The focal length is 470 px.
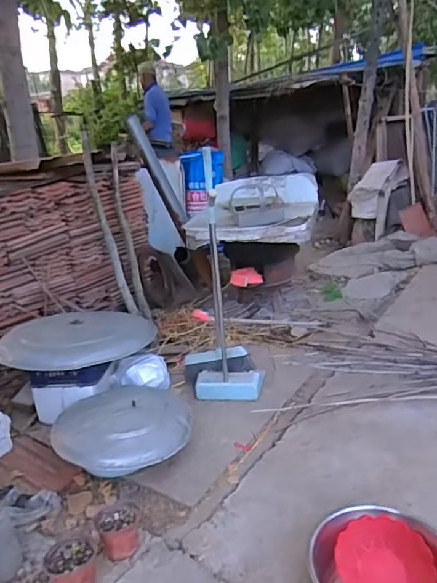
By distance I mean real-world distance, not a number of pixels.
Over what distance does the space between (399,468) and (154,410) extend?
78.6 cm

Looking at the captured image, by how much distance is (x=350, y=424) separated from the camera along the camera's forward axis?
1.635 m

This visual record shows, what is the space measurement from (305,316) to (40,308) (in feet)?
4.853

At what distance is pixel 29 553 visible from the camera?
124.5 cm

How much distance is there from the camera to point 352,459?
146.1 cm

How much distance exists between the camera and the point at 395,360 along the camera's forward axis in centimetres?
191.7

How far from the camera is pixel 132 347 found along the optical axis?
189.4 centimetres

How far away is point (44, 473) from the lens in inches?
61.25

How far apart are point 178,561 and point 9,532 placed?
43.0cm

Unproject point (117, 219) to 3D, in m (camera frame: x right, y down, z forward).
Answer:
(-0.609, -0.437, 2.828)

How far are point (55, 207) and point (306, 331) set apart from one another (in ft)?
4.957

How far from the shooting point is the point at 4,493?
1.437 meters

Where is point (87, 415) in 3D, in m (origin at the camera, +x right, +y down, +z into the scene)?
(-0.431, 0.407, 1.542)

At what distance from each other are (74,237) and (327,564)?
7.077 ft

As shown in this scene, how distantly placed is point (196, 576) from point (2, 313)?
175.2 cm

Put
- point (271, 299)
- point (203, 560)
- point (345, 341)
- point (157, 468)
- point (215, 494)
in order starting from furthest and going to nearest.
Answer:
point (271, 299), point (345, 341), point (157, 468), point (215, 494), point (203, 560)

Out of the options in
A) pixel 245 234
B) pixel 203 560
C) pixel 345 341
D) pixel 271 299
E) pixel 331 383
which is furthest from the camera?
pixel 271 299

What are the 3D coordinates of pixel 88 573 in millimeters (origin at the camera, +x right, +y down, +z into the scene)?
(-306, 661, 1098)

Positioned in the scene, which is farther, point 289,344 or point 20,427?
point 289,344

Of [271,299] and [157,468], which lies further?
[271,299]

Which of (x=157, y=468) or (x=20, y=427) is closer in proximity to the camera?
(x=157, y=468)

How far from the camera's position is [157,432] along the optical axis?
1.469 meters

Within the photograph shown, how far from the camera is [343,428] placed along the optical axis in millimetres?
1616
